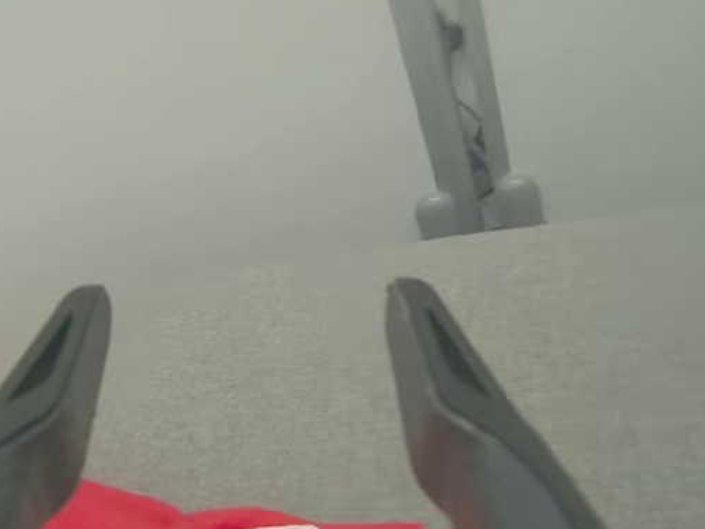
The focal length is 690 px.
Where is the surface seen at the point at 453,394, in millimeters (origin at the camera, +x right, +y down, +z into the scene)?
(12, 16, 90)

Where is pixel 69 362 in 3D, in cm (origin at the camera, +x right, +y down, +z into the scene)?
(-3.7, 1.3, 8.8)

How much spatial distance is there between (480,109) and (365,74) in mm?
102

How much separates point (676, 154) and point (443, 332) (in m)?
0.560

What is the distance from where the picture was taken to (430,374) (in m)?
0.093

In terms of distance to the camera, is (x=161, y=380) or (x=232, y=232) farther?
(x=232, y=232)

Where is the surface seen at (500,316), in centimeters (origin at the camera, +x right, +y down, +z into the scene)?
(6.9, 2.4, 35.2)

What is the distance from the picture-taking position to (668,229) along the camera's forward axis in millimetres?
381

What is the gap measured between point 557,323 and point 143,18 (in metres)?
0.435

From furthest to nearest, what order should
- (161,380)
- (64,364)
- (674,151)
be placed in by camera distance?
(674,151)
(161,380)
(64,364)

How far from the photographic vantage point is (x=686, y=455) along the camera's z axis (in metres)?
0.264

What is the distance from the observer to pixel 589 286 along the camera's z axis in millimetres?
356

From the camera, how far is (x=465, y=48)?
56.7 centimetres

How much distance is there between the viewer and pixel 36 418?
7.8cm

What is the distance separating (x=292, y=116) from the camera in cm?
61.4

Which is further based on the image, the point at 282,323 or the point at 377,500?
the point at 282,323

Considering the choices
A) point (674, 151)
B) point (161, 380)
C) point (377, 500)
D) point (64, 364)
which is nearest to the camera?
point (64, 364)

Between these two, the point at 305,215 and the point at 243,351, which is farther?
the point at 305,215

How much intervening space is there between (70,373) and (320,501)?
206mm

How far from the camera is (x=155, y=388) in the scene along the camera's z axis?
368mm

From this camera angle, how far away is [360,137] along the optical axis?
618 millimetres

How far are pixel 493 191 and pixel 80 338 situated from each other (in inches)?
22.94

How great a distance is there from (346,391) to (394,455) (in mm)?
47
